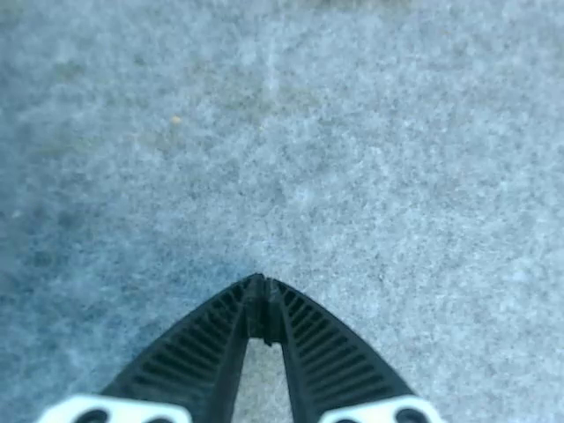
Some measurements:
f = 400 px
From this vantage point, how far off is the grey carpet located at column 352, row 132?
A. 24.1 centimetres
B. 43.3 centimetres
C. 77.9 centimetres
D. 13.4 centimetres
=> D
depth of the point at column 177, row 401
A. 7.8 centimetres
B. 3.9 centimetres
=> A
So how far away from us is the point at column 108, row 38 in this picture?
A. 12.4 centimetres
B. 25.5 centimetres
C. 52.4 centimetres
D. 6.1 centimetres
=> A
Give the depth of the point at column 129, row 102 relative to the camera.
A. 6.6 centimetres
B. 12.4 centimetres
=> B
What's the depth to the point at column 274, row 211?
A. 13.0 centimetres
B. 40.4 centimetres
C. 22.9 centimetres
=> A
